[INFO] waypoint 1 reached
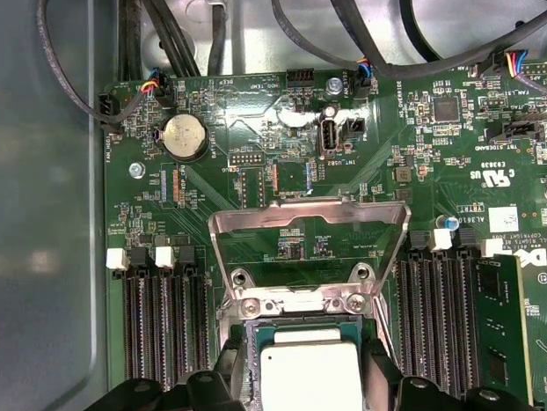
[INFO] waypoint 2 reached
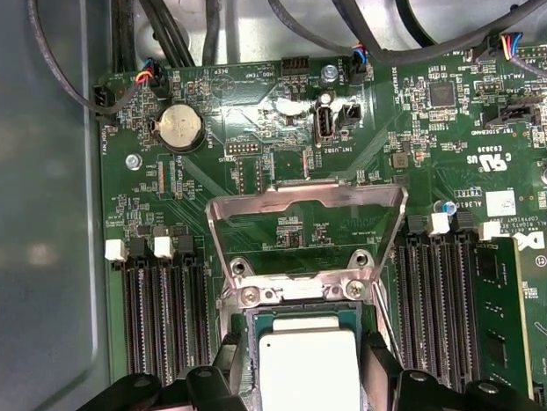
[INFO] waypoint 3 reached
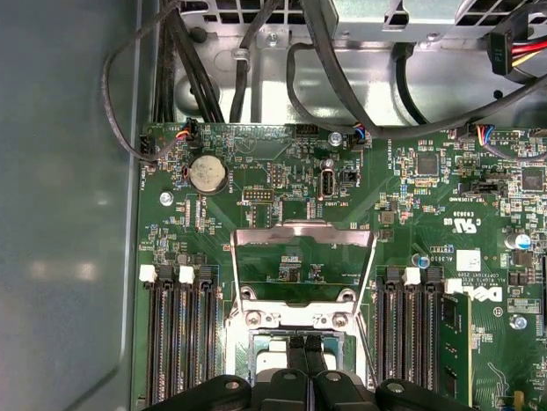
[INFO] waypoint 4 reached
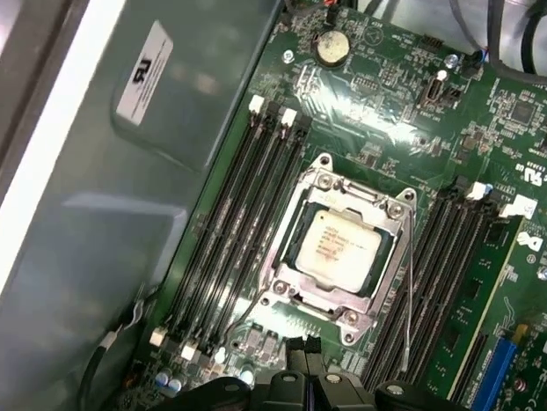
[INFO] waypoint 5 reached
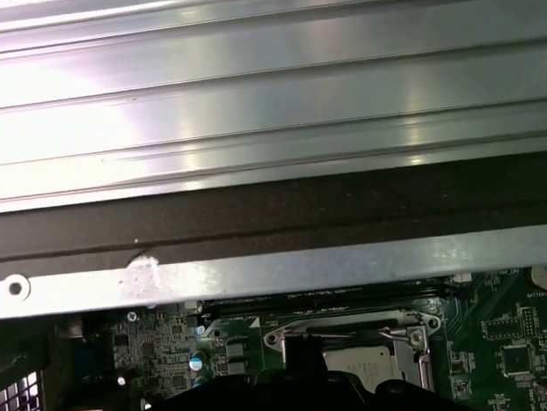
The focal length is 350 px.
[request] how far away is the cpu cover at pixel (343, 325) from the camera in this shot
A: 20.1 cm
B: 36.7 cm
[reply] A: 20.1 cm
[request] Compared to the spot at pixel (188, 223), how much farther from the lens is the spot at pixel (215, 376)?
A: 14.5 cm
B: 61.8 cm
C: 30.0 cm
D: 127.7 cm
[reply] A: 14.5 cm
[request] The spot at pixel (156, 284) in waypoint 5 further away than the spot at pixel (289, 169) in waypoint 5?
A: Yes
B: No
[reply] B: No
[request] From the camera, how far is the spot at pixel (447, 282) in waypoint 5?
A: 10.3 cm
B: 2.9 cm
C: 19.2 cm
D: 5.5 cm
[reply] C: 19.2 cm
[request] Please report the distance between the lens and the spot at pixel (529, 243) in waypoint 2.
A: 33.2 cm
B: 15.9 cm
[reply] B: 15.9 cm
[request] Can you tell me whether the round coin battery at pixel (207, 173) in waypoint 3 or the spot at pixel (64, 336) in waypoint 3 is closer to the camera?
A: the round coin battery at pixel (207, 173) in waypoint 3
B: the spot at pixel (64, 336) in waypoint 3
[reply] B: the spot at pixel (64, 336) in waypoint 3
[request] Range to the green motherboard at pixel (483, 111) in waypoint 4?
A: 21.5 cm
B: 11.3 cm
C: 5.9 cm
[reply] A: 21.5 cm
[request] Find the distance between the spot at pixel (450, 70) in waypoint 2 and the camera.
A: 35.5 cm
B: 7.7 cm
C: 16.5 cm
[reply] C: 16.5 cm
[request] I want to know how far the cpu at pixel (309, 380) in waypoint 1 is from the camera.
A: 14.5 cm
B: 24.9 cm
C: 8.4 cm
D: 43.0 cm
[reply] A: 14.5 cm
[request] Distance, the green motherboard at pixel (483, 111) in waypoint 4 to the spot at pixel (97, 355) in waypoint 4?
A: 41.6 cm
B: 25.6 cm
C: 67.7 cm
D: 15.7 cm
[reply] B: 25.6 cm
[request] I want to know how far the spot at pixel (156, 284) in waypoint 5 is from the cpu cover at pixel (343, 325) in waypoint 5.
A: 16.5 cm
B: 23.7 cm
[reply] A: 16.5 cm
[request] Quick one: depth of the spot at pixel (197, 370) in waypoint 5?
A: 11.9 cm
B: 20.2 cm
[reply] B: 20.2 cm
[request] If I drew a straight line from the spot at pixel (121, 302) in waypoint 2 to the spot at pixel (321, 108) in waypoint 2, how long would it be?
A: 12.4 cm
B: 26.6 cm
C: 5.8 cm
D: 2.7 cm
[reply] A: 12.4 cm
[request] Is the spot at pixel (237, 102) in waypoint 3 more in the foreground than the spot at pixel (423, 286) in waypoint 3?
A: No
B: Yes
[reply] A: No
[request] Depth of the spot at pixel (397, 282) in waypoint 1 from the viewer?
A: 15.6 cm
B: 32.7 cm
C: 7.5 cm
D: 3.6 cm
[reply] A: 15.6 cm
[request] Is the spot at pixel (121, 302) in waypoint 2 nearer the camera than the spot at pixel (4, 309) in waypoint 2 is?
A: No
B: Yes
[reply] A: No
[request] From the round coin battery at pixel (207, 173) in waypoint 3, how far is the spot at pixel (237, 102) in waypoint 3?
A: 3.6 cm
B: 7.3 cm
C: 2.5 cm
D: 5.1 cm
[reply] D: 5.1 cm
